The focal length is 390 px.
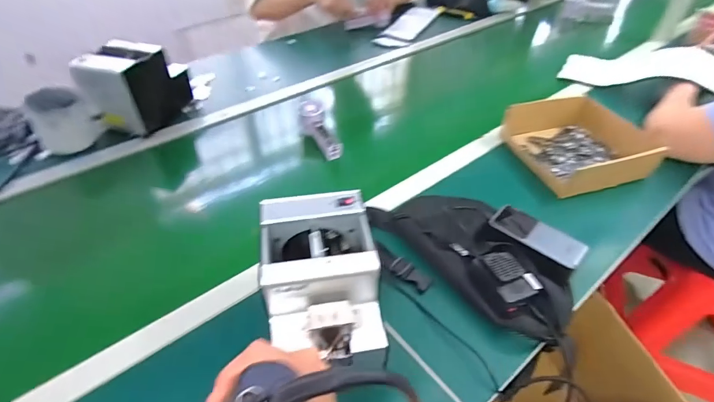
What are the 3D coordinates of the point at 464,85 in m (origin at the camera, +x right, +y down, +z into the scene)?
(0.715, -0.767, 2.577)

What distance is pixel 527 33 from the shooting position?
7.007ft

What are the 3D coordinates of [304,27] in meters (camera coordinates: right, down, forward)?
(-0.190, -0.625, 1.392)

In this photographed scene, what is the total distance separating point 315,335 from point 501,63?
2365 mm

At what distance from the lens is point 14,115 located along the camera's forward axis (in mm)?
887

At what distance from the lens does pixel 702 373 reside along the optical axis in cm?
116.3

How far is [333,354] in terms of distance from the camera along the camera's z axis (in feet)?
1.332

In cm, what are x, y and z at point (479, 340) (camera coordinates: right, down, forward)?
(16.3, 18.5, 51.2)

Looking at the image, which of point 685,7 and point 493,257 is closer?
point 493,257

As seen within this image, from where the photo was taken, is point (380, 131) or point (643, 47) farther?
point (380, 131)

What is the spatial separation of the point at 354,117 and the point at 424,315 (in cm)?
140.1

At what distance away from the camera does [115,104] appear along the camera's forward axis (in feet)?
2.520

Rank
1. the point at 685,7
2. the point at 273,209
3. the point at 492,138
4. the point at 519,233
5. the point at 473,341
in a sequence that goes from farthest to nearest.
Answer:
the point at 685,7
the point at 492,138
the point at 519,233
the point at 473,341
the point at 273,209

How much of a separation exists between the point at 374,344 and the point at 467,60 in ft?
8.014

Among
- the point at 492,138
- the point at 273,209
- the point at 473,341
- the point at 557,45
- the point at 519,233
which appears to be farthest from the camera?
the point at 557,45

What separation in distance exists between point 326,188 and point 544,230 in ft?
4.475

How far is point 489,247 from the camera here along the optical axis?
1.886 ft

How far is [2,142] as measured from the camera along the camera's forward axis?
0.835 m

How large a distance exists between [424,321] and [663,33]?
1.434 meters

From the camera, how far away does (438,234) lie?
0.595 meters

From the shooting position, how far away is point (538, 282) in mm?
526

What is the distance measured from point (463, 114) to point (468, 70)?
288mm
